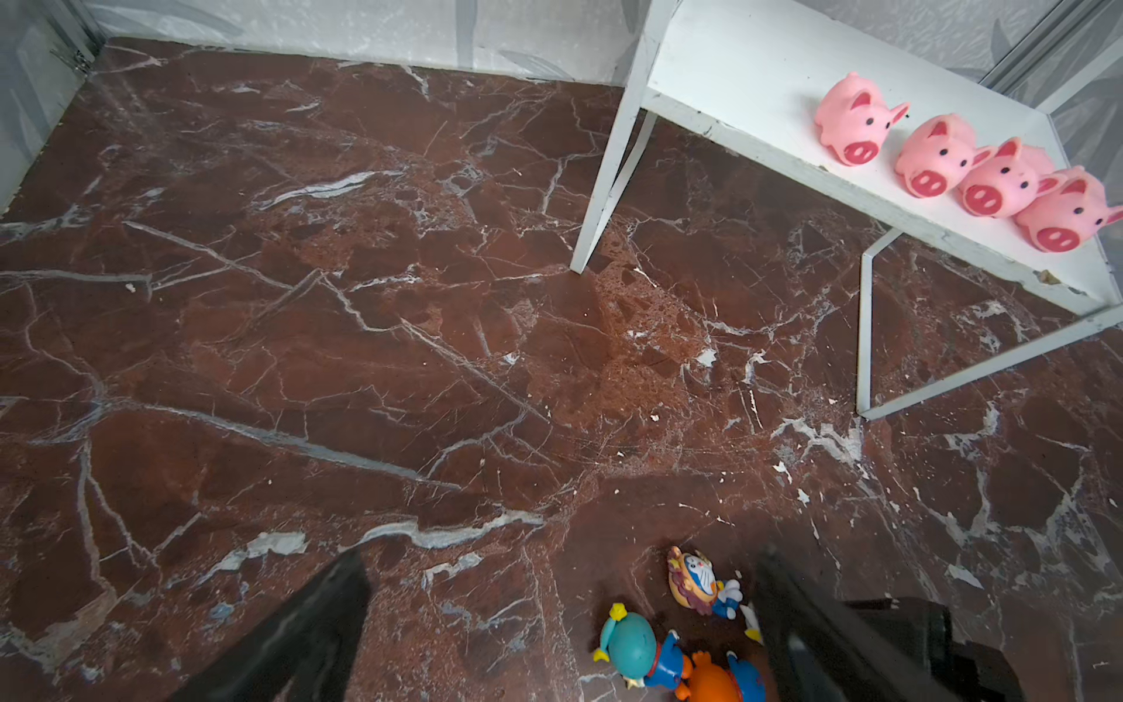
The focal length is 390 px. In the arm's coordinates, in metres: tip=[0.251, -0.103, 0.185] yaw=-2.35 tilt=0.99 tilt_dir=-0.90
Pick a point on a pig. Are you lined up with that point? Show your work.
Pig: pixel (855, 120)
Going straight down, the gripper lands at: (503, 585)
Gap right in the image ≈ 0.160 m
Gap up in the image ≈ 0.198 m
Image right, in the arm's axes = (cos(yaw), sin(yaw)) = (cos(-2.35), sin(-2.35)) = (-0.703, -0.711)
Image up, in the arm's axes = (-sin(yaw), cos(yaw)) = (0.711, -0.703)
Move = gap right · image right + gap up · image up = 0.160 · (-0.703, -0.711) + 0.198 · (0.711, -0.703) = (0.028, -0.253) m
Target = tip + move = (0.251, -0.103) + (0.028, -0.253) = (0.279, -0.356) m
Distance to move = √(0.028² + (-0.253)²) = 0.255 m
Lined up (within 0.02 m)? 0.255 ≥ 0.02, so no
